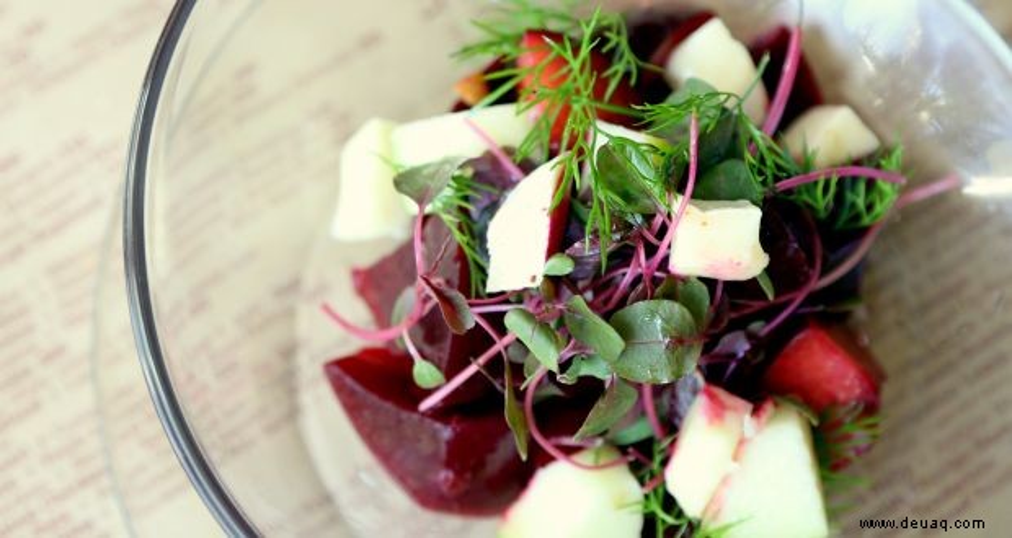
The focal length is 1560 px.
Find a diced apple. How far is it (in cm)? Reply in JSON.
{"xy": [457, 134], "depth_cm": 28.4}
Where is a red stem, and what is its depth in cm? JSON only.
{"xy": [684, 196], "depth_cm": 24.8}
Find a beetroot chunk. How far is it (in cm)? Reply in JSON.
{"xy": [428, 439], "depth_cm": 27.9}
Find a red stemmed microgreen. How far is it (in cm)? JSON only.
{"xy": [784, 82], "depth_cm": 28.5}
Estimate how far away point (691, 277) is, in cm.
25.4
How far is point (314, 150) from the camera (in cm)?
32.0
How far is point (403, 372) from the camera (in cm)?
28.9
